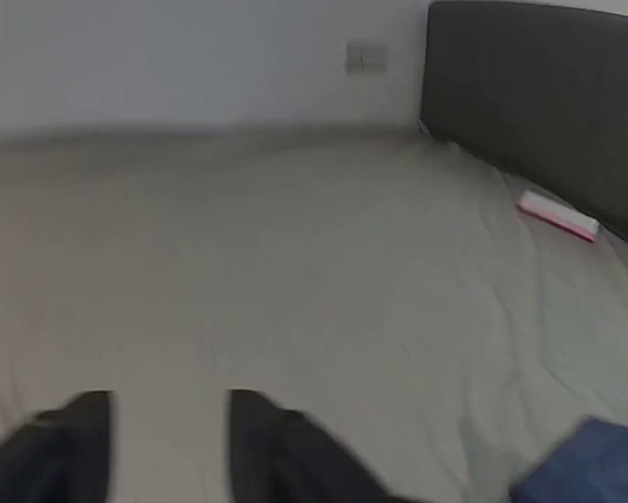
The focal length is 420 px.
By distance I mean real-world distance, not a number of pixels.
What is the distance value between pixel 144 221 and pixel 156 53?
818 millimetres

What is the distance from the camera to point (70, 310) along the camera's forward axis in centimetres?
51.1

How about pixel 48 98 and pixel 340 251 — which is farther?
pixel 48 98

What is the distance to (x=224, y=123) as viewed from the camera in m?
1.505

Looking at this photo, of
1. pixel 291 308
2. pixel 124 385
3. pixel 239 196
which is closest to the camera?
pixel 124 385

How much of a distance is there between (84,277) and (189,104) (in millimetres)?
1009

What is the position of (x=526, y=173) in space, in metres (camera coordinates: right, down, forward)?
(0.706, -0.227, 1.286)

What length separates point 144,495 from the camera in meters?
0.326

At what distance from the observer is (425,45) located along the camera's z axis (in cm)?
163.0

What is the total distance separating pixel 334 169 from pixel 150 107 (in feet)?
2.329

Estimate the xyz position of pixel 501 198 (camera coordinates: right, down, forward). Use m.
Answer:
(0.529, -0.131, 1.126)

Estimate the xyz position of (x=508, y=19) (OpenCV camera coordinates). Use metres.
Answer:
(0.688, -0.699, 1.181)

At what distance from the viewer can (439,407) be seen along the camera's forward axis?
49.1cm

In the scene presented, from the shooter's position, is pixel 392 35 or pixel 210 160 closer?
pixel 210 160

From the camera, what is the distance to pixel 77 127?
49.46 inches

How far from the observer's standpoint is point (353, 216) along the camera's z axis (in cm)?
90.5

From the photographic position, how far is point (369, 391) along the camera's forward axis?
49.7cm

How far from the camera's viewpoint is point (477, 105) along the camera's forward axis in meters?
1.410

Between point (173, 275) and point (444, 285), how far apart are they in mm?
450

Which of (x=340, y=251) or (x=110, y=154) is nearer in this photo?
(x=340, y=251)

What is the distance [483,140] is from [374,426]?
1241 millimetres

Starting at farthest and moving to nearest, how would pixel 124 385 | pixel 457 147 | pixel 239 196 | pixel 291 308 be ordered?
pixel 457 147, pixel 239 196, pixel 291 308, pixel 124 385

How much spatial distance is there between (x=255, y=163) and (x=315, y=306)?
0.615 m
